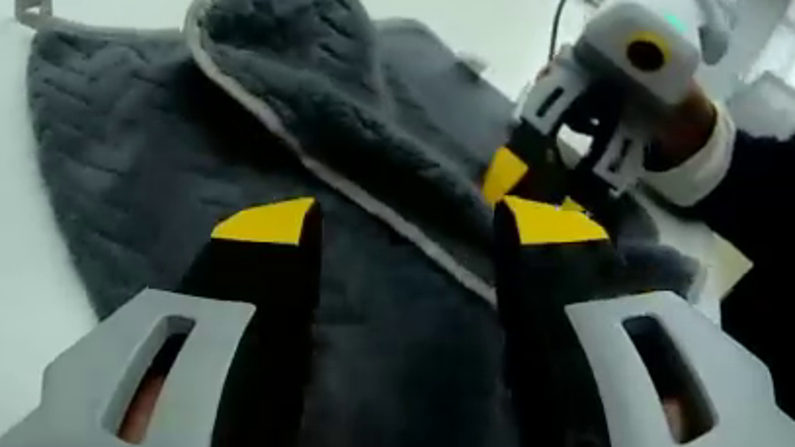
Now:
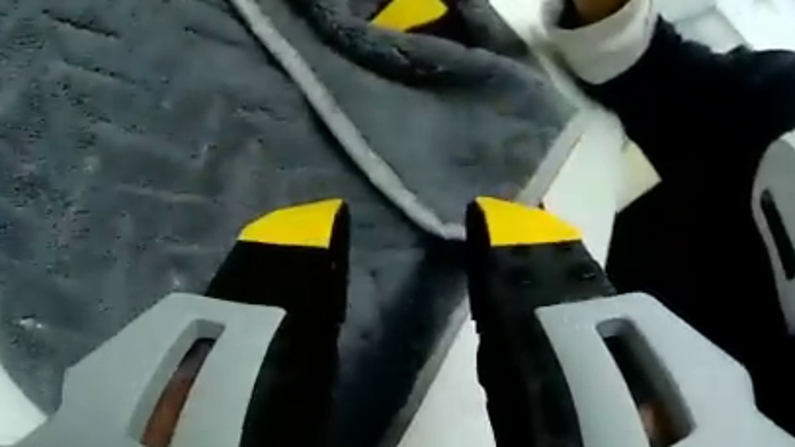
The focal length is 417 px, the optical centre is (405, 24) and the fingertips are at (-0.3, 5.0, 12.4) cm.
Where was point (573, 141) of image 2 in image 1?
[699, 288]
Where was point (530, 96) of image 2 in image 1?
[666, 269]
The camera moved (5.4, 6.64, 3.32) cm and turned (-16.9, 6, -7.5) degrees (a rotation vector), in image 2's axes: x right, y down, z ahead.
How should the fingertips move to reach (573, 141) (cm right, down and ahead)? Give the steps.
In image 1: (699, 288)
Lens distortion: too large to triangulate
Depth by eye ~ 17.2 cm
Right of the camera ~ 7.6 cm
Down from the camera ~ 5.3 cm
From the fingertips = (right, down, depth) - fingertips = (7.6, 5.3, 17.2) - (-0.3, 5.0, 12.4) = (7.9, 0.3, 4.8) cm
If I closed now, would that point be between the fingertips? no
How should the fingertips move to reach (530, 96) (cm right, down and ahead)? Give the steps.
In image 1: (666, 269)
Lens distortion: too large to triangulate
Depth by eye ~ 17.9 cm
Right of the camera ~ 5.6 cm
Down from the camera ~ 3.2 cm
From the fingertips = (right, down, depth) - fingertips = (5.6, 3.2, 17.9) - (-0.3, 5.0, 12.4) = (5.9, -1.8, 5.5) cm
If I closed now, would that point be between the fingertips? no
